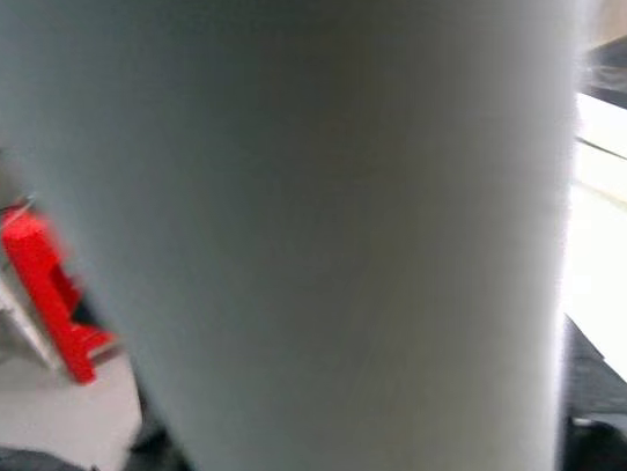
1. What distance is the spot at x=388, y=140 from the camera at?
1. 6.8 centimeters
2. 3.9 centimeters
2.
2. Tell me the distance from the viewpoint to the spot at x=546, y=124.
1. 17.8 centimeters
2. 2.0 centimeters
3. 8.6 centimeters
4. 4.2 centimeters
4.
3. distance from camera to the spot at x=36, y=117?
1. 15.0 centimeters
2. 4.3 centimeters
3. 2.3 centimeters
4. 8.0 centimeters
2.
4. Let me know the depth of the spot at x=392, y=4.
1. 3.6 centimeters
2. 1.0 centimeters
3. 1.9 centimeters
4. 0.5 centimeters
1.
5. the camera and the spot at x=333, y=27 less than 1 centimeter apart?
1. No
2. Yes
1.
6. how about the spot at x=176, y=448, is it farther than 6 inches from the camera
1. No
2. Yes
1.
